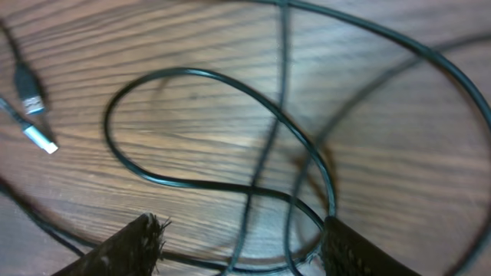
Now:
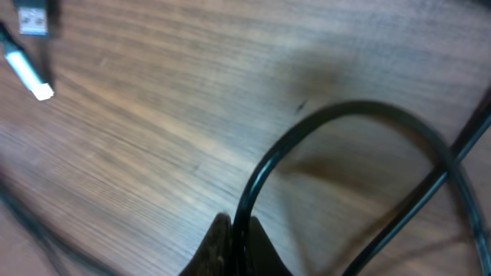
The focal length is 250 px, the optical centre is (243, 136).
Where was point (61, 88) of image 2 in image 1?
[62, 140]
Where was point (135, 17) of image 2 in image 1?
[89, 80]
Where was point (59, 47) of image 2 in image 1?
[52, 115]
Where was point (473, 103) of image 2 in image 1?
[281, 58]
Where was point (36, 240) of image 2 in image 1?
[76, 253]
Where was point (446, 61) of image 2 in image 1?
[257, 40]
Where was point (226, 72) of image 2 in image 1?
[148, 93]
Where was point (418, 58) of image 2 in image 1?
[242, 44]
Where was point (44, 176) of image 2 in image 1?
[67, 204]
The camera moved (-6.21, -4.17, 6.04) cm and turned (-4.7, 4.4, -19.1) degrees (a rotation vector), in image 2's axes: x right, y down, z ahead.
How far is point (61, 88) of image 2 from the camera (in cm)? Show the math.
In image 1: (62, 140)
Lens distortion: small
Corrected for the turn = (62, 140) rotated by (4.7, -4.4, 19.1) degrees = (42, 52)
Disparity in y = 52 − 88 = -36 px
Pixels from centre = 52 − 136 = -84 px
Depth = (focal length × move down − pixels from centre × move ahead) ÷ disparity = (250 × (-4.17) − (-84) × 6.04) ÷ (-36) = (-1042.5 − (-507.36)) ÷ (-36) = -535.14 ÷ (-36) = 14.9 cm
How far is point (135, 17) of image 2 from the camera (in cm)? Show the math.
In image 1: (89, 80)
Lens distortion: small
Corrected for the turn = (89, 80) rotated by (4.7, -4.4, 19.1) degrees = (89, 0)
Disparity in x = 89 − 135 = -46 px
Pixels from centre = 89 − 243 = -154 px
Depth = (focal length × move right − pixels from centre × move ahead) ÷ disparity = (250 × (-6.21) − (-154) × 6.04) ÷ (-46) = (-1552.5 − (-930.16)) ÷ (-46) = -622.34 ÷ (-46) = 13.5 cm
